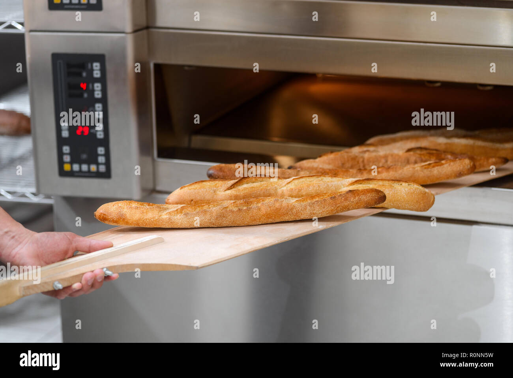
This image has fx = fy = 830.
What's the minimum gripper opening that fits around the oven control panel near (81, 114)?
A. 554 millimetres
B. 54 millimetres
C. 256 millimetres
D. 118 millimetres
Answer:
D
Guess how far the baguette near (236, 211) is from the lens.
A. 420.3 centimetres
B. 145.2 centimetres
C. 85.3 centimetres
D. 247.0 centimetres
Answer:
B
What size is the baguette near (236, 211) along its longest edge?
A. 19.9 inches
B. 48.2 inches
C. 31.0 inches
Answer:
A
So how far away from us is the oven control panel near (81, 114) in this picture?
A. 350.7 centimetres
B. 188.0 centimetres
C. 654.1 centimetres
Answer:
B
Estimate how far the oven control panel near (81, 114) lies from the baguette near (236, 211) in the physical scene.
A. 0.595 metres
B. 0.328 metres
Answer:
A
